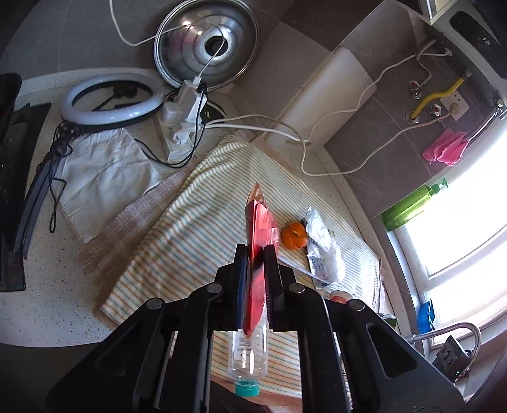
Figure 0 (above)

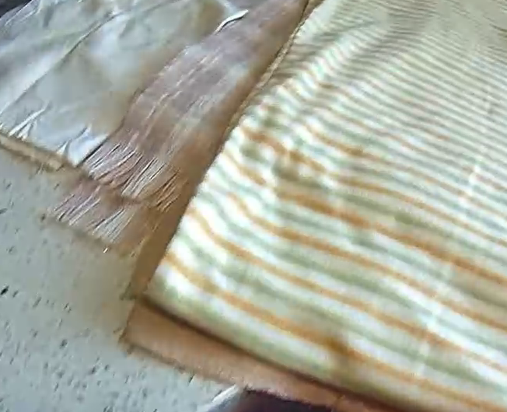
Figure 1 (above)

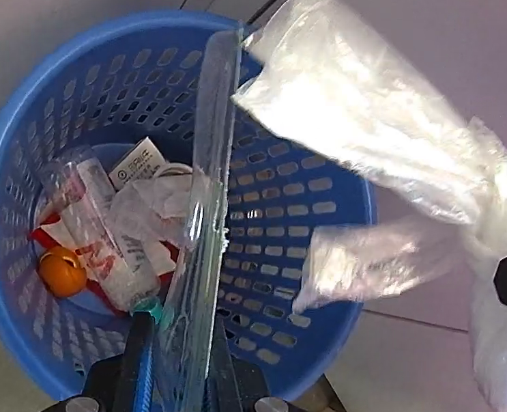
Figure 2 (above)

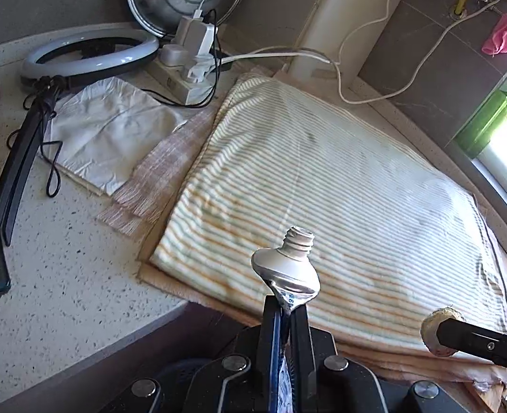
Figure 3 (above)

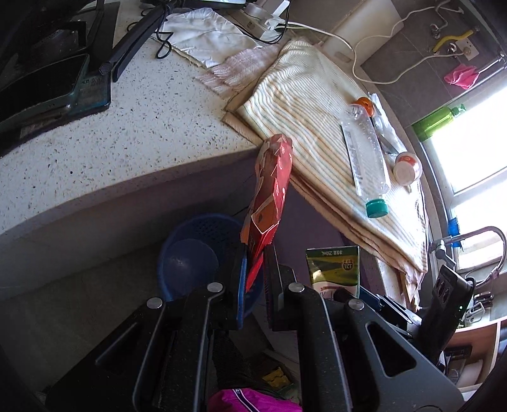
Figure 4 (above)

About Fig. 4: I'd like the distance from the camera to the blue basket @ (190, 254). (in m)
0.567 metres
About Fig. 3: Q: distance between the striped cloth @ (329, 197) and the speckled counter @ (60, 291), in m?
0.333 metres
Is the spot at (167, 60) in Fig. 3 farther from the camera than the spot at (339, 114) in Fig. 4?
yes
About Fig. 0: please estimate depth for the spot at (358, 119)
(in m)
0.574 metres
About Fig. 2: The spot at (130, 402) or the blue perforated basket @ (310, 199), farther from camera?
the blue perforated basket @ (310, 199)
